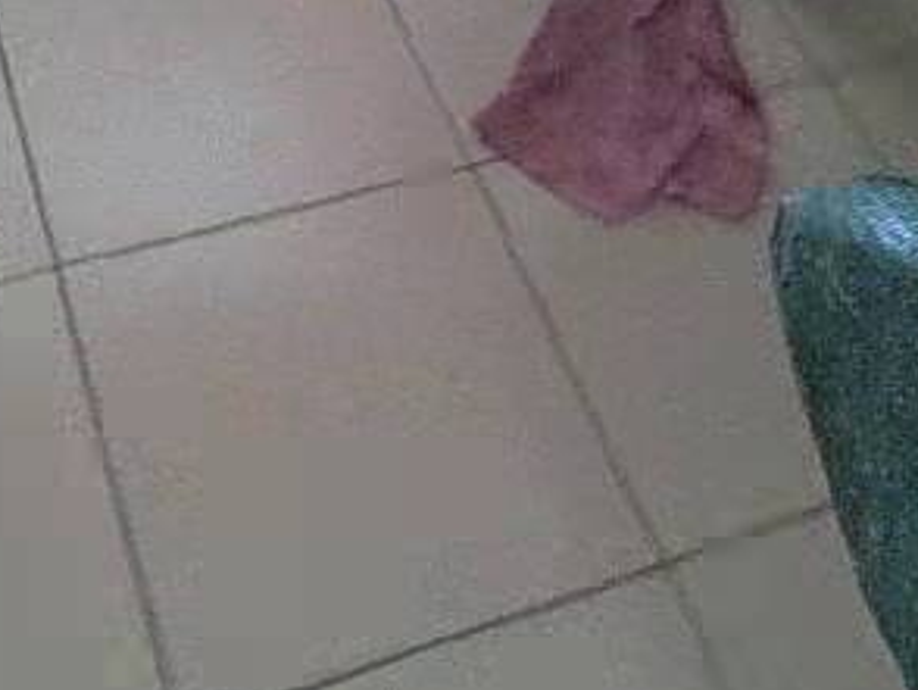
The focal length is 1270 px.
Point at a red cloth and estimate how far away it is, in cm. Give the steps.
Pixel: (635, 92)
Endpoints: (477, 126), (750, 77)
Span in pixels = √((750 - 477)² + (126 - 77)²) = 277 px
Physical span ≈ 20.9 cm
Distance from the camera = focal length × physical span / span in pixels = 1270 × 20.9 / 277 = 95.8 cm
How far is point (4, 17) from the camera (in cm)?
92.5
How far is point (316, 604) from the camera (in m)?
0.710
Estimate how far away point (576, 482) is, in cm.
76.1
